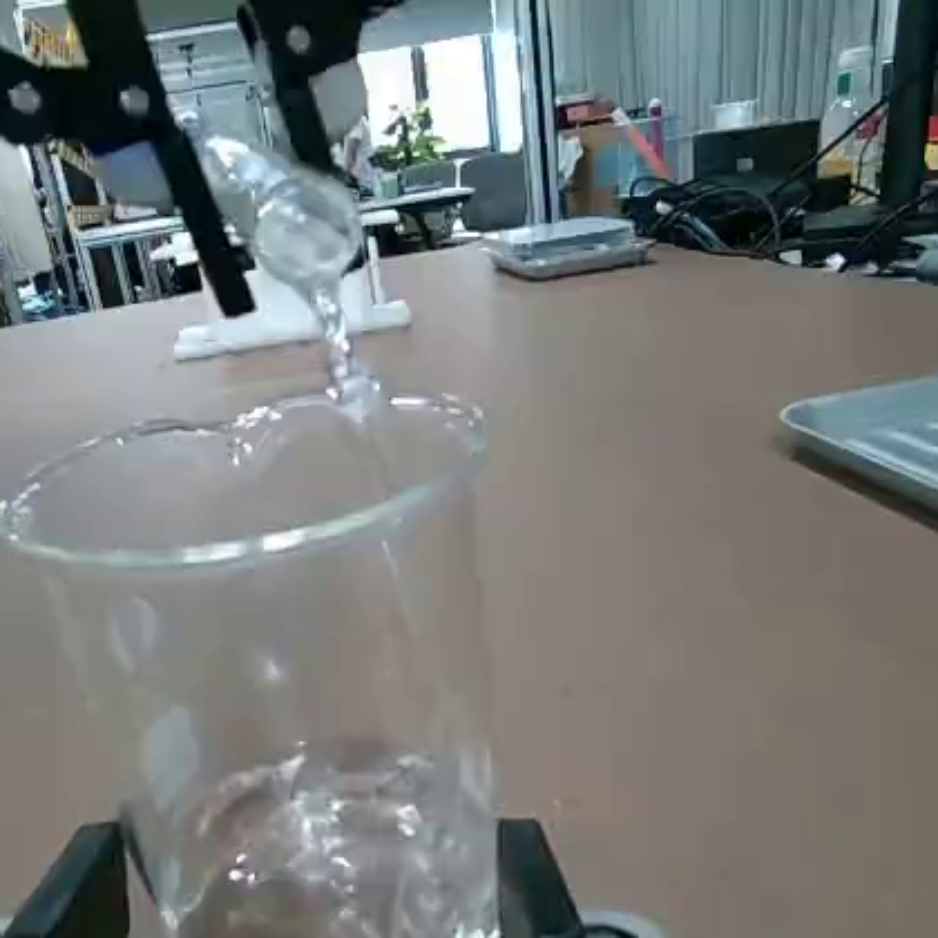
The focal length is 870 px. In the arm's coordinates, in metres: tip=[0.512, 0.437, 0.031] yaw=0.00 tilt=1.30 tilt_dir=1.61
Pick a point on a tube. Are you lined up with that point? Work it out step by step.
Tube: at (284, 213)
Going straight down, the gripper lands at: (317, 842)
Offset right in the image ≈ 0.001 m
Offset up in the image ≈ 0.127 m
Image right, in the arm's axes = (cos(yaw), sin(yaw)) = (cos(0.00), sin(0.00)) = (1.000, 0.000)
Image up, in the arm's axes = (-sin(yaw), cos(yaw)) = (0.000, 1.000)
Move = offset right × image right + offset up × image up = 0.001 × (1.000, 0.000) + 0.127 × (0.000, 1.000) = (0.001, 0.127) m
New position = tip + move = (0.512, 0.437) + (0.001, 0.127) = (0.513, 0.564) m
Length of the move = √(0.001² + 0.127²) = 0.127 m
Lined up (within 0.02 m)? 0.127 ≥ 0.02, so no
